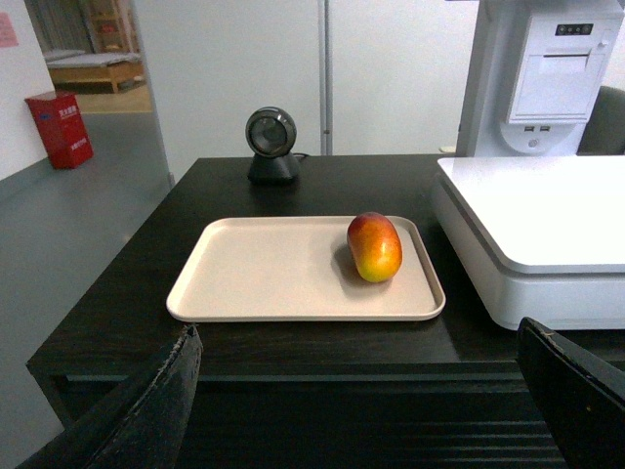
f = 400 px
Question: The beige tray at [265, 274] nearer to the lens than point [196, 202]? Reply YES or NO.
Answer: YES

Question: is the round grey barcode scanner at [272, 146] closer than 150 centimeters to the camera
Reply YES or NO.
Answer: YES

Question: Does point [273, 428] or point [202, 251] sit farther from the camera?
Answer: Point [202, 251]

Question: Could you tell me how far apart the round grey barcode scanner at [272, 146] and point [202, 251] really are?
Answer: Approx. 27.2 centimeters

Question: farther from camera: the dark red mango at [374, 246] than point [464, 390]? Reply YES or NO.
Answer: YES

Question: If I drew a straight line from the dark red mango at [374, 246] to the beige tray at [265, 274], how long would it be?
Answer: Approx. 14.0 centimeters

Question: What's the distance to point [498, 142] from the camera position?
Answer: Approx. 63.9 centimeters

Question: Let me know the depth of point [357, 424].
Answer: Approx. 37.4 centimeters

